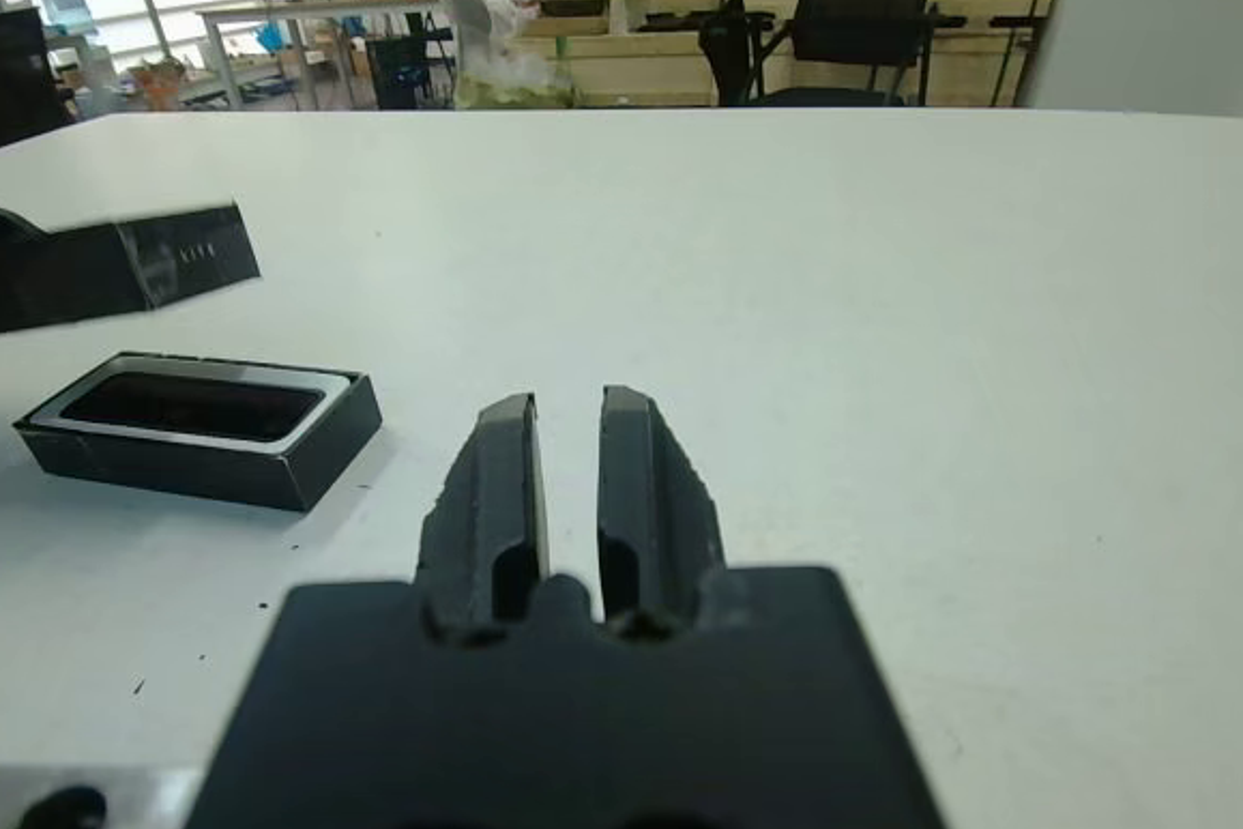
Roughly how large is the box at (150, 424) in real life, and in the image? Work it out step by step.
Actual span ≈ 11.0 cm
Edges: (27, 413), (363, 445)
Apparent span = √((363 − 27)² + (445 − 413)²) = 338 px
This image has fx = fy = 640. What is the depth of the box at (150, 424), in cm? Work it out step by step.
Distance from the camera = focal length × actual span / apparent span = 640 × 11.0 / 338 = 20.8 cm
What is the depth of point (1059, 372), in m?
0.233
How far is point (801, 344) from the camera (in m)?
0.258
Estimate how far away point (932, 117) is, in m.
0.537
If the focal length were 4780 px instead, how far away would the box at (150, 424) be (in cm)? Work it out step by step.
Distance from the camera = focal length × actual span / apparent span = 4780 × 11.0 / 338 = 155.6 cm
